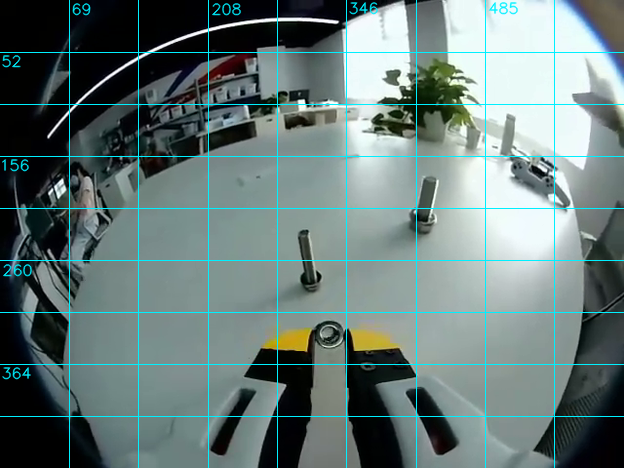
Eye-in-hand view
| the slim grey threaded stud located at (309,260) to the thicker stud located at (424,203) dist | 16 cm |
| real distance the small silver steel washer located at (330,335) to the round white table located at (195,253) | 22 cm |
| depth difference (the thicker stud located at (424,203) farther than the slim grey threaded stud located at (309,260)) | 6 cm |
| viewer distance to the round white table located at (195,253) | 24 cm |
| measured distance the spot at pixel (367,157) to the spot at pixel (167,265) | 49 cm |
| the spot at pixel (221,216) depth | 31 cm |
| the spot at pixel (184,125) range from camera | 319 cm |
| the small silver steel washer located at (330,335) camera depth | 12 cm |
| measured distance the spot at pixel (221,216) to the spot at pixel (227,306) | 18 cm |
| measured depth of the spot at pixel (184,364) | 12 cm |
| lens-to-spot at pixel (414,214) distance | 25 cm |
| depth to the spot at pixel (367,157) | 50 cm |
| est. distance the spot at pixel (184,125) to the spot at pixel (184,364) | 496 cm |
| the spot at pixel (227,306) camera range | 17 cm |
